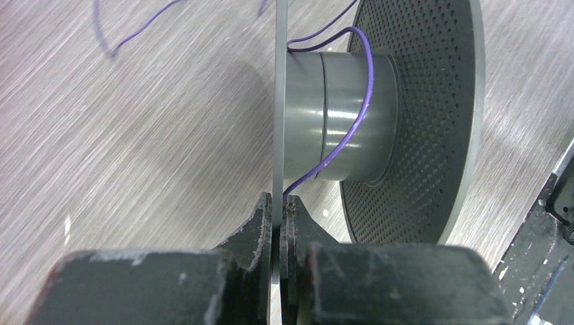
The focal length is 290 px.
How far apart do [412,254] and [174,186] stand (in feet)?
0.897

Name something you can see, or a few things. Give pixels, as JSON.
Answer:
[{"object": "thin purple wire", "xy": [365, 103]}]

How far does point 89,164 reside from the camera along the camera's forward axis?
269 millimetres

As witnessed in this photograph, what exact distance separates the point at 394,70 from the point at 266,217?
4.32 inches

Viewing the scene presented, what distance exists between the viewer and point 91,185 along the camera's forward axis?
26.8 centimetres

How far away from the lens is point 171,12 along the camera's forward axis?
0.292 m

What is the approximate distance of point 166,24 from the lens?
0.952ft

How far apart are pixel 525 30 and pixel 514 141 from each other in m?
0.138

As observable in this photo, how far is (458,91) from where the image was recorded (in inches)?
4.36

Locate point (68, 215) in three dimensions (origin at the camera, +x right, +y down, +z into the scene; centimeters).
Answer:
(-19.9, 4.8, 26.3)

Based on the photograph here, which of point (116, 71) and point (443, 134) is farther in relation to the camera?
point (116, 71)

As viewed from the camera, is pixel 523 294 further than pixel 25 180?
Yes

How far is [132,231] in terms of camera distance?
0.885ft

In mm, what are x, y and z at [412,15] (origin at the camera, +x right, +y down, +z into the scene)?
(61, -71, 141)

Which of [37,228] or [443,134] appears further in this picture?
[37,228]

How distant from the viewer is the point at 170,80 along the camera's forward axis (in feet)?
0.939

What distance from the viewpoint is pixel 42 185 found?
0.262 metres

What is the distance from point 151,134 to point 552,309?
18.28 inches
